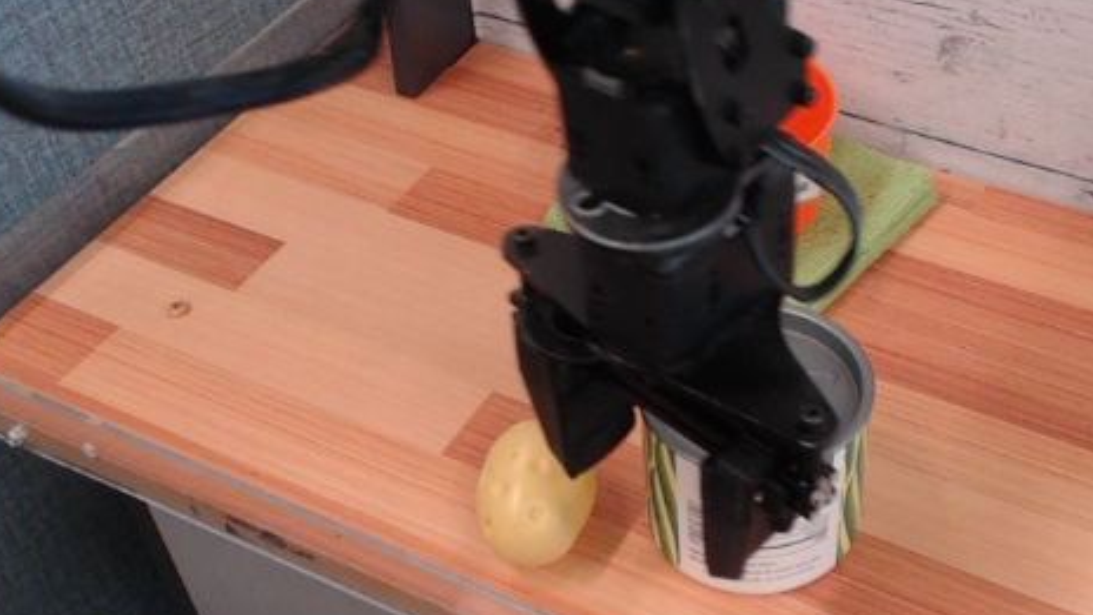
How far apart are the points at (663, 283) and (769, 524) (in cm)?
8.9
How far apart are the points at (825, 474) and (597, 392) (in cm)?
7.9
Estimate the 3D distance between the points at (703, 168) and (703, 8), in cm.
4.7
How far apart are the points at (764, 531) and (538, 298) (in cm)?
8.3
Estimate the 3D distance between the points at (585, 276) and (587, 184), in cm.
3.1
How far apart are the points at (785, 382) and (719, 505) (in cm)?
3.5
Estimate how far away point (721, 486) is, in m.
0.332
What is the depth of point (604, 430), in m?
0.394
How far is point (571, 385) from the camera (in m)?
0.371
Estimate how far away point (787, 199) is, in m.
0.329
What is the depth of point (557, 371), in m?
0.363
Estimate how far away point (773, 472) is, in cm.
33.2
